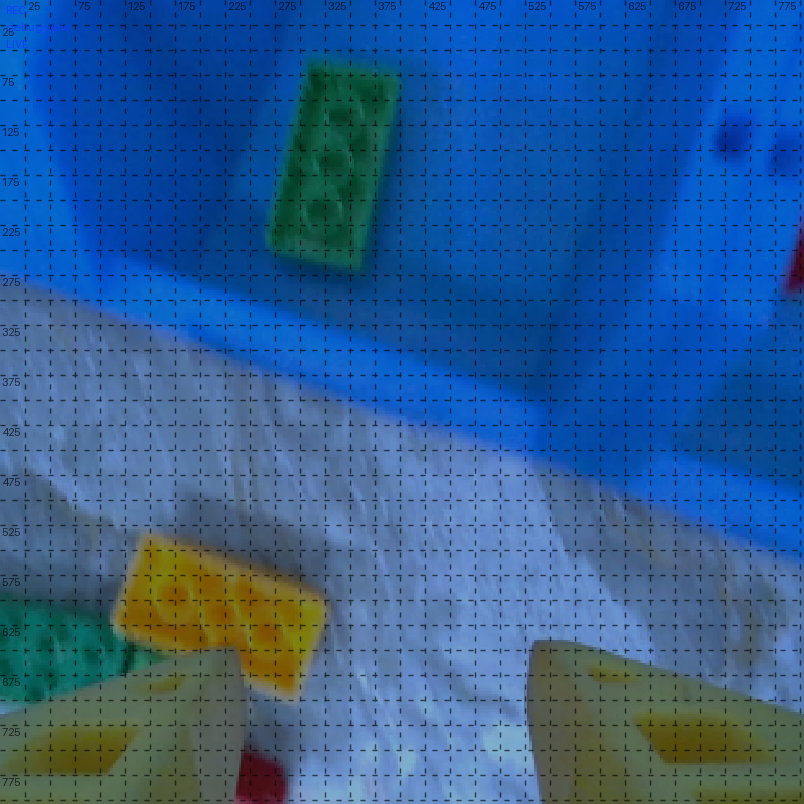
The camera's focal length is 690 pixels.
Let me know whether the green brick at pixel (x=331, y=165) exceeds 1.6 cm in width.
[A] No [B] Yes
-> B
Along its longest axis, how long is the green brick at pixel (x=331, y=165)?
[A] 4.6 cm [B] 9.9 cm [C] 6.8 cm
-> C
